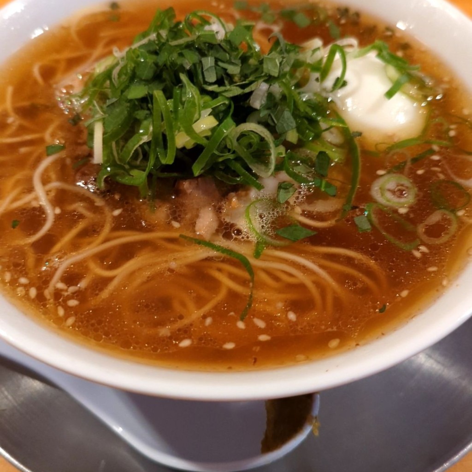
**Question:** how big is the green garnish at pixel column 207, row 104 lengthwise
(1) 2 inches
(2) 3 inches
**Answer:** 2

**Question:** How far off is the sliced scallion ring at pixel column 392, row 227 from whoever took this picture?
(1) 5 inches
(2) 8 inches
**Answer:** 2

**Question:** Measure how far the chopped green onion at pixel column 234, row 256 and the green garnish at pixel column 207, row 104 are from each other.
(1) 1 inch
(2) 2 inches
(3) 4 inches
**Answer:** 2

